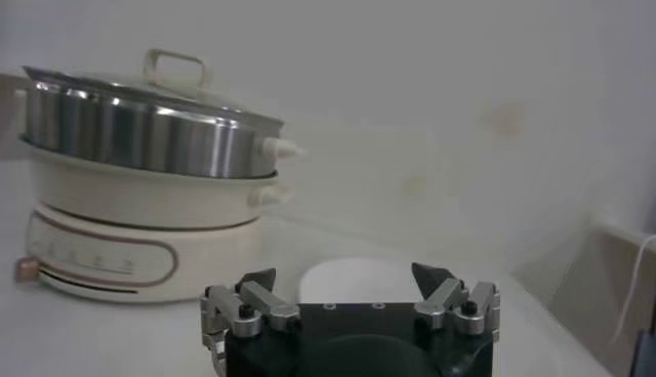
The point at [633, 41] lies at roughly 66.2 cm from the camera.
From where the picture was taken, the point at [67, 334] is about 30.5 cm away.
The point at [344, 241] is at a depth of 72.6 cm.
